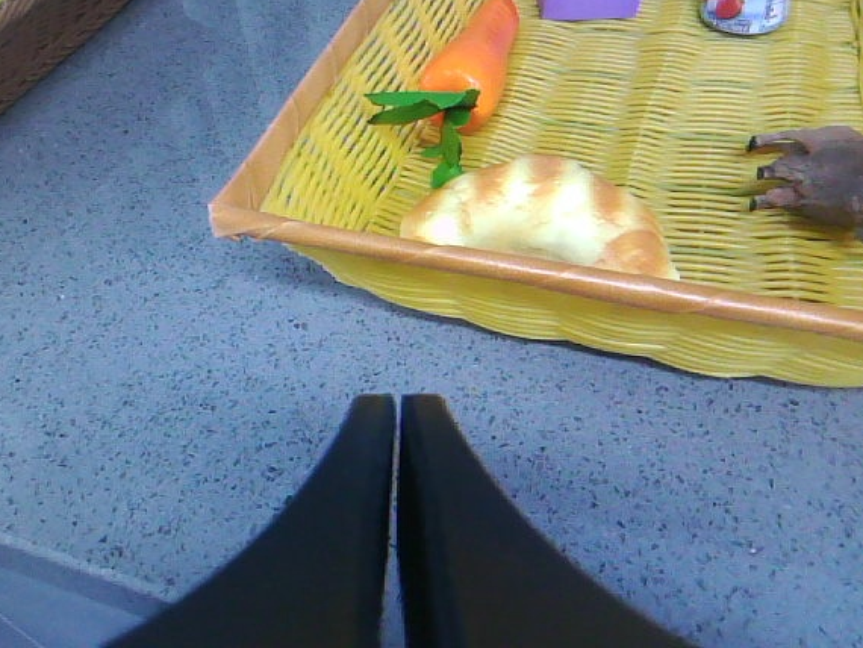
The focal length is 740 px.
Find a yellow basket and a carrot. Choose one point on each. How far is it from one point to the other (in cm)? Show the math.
Yellow basket: at (654, 99), depth ≈ 40.8 cm
Carrot: at (473, 61), depth ≈ 37.3 cm
Offset across the image ≈ 10.3 cm
Depth offset = 40.8 − 37.3 = 3.5 cm
Distance = √(offset across the image² + depth offset²) = √(10.3² + 3.5²) = 10.9 cm
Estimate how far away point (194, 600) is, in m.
0.062
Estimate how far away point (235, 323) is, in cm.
33.1
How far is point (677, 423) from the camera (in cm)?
28.1
